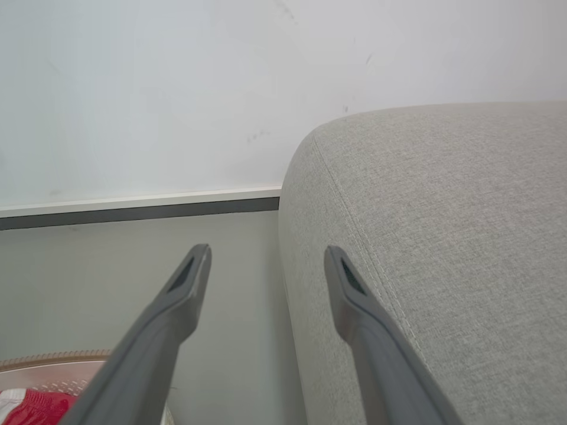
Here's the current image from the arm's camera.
Prompt: From where this photo was taken, how far away is the spot at pixel 315,366?
Response: Around 23.8 centimeters.

Prompt: How far is the spot at pixel 298,109 away from the spot at pixel 155,148?
Response: Around 32.0 centimeters.

Prompt: Distance of the spot at pixel 155,148 from the lens?
Response: Around 63.4 centimeters.

Prompt: What is the depth value of the spot at pixel 298,109?
Response: Around 62.4 centimeters.

